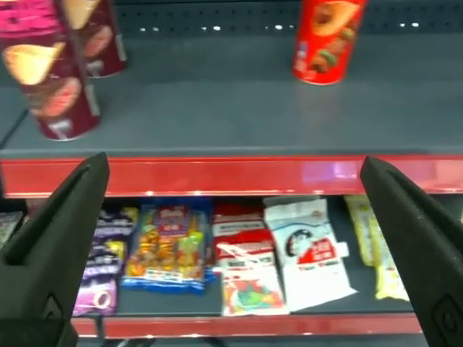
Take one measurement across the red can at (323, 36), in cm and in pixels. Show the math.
Physical span ~ 6.5 cm
Opposite edges: (298, 33), (354, 41)
Apparent span = sqrt((354 - 298)**2 + (41 - 33)**2) = 57 px
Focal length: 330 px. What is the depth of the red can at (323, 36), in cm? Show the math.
Distance from the camera = focal length * physical span / apparent span = 330 * 6.5 / 57 = 37.6 cm
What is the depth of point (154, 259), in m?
0.666
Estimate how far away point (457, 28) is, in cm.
52.7
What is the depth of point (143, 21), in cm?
52.1
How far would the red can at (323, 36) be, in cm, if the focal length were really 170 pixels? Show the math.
Distance from the camera = focal length * physical span / apparent span = 170 * 6.5 / 57 = 19.4 cm
